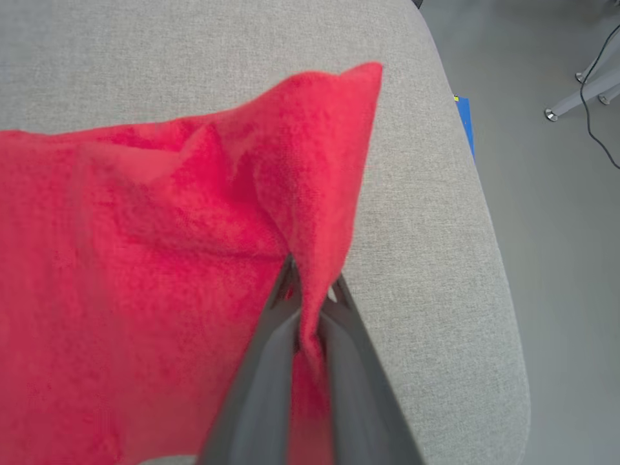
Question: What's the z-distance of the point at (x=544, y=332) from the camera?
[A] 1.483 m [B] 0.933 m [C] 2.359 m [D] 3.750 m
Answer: [B]

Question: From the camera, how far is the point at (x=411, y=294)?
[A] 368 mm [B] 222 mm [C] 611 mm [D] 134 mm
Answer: [B]

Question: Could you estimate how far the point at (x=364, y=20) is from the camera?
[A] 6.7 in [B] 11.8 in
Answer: [B]

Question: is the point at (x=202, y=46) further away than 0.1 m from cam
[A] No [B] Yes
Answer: [B]

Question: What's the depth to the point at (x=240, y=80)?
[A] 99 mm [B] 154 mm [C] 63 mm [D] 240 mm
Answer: [D]

